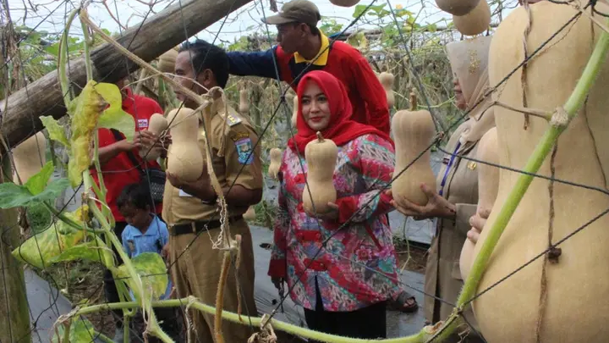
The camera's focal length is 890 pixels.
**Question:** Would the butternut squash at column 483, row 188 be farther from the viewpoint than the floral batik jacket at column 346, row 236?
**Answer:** No

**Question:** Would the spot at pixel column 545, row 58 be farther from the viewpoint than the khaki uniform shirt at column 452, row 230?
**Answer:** No

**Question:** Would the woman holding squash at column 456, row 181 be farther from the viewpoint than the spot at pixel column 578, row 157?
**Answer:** Yes

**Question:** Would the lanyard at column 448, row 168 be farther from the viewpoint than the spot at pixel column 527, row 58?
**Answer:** Yes

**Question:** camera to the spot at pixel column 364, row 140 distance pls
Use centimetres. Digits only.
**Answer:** 344.2

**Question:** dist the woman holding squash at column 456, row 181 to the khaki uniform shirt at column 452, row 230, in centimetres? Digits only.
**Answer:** 18.1

